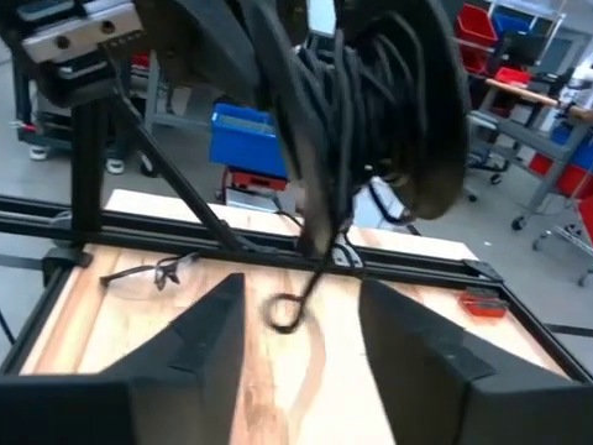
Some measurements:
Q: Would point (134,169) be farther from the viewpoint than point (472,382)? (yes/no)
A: Yes
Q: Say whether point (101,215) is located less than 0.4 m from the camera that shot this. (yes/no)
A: No
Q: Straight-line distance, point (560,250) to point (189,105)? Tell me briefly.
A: Looks like 2.99 m.
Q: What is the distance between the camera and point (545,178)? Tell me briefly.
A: I'd estimate 3.24 m.
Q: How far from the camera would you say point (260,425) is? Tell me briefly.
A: Its depth is about 0.40 m.
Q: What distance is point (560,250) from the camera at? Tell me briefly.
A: Maybe 3.21 m.
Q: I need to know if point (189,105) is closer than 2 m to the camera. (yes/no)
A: No
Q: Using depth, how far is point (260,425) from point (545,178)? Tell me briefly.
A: Best guess: 3.49 m.
